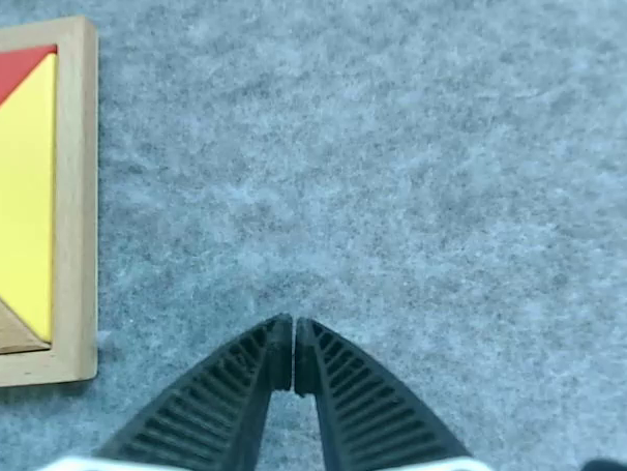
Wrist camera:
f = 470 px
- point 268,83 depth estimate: 6 inches
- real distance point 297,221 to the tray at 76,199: 3 inches
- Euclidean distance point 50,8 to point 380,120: 5 inches
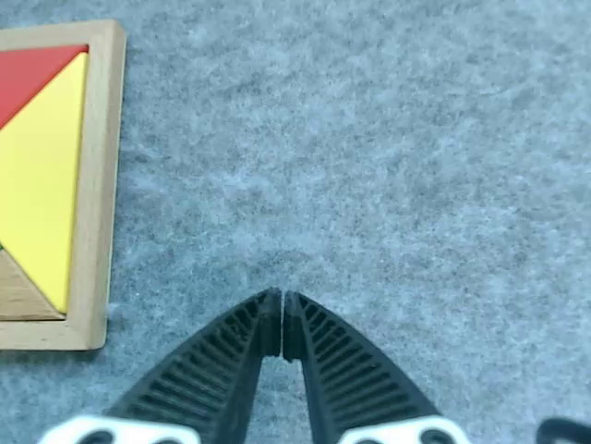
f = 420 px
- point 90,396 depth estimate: 5 inches
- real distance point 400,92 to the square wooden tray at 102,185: 4 inches
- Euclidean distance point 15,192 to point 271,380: 4 inches
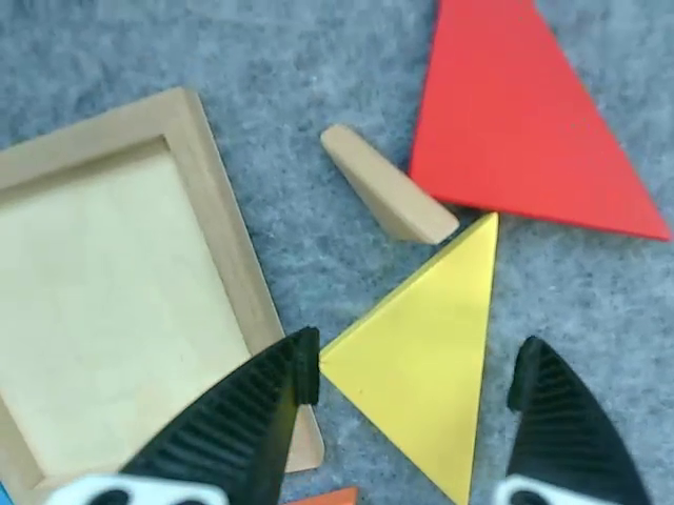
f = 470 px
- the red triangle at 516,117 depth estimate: 5 inches
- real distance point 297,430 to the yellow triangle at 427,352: 2 inches
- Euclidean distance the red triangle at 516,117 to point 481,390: 3 inches
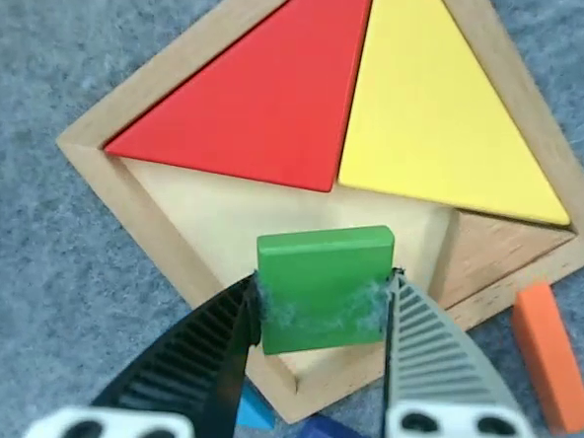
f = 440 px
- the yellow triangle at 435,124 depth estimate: 5 inches
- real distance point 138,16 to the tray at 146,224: 2 inches
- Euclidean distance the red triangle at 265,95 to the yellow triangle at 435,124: 2 inches
